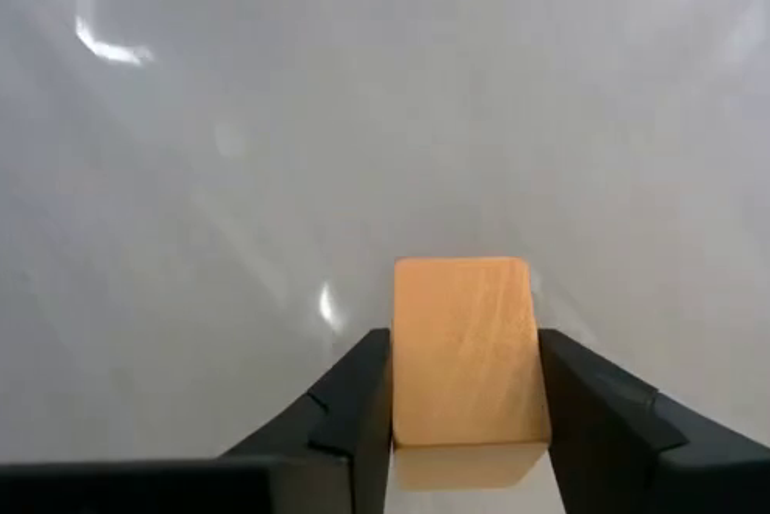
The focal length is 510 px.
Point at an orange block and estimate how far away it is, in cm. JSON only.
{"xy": [463, 351], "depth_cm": 10.0}
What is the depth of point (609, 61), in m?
0.162
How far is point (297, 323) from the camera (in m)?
0.155
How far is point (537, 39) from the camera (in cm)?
16.2
